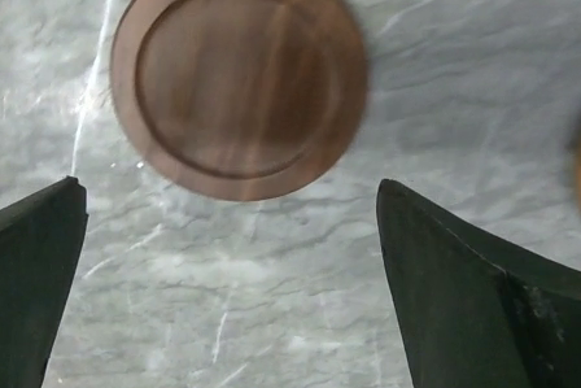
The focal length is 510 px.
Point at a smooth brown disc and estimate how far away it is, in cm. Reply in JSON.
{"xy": [240, 68], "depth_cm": 17.3}
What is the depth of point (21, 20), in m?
0.18
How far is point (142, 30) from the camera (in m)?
0.17
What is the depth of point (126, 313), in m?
0.23
